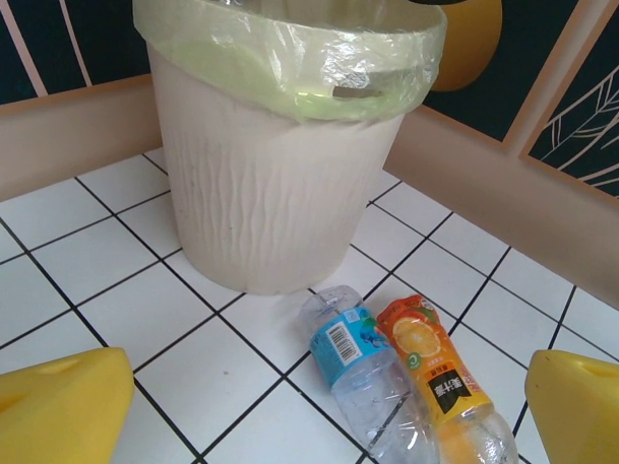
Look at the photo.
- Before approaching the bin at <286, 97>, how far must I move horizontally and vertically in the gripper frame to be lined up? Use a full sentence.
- To center the bin at <286, 97> on the tool axis, the gripper moves 2.8 centimeters to the left and 2.7 centimeters up.
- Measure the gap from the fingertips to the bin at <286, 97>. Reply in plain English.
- Straight-line range from the fingertips to the bin at <286, 97>: 21.5 centimeters.
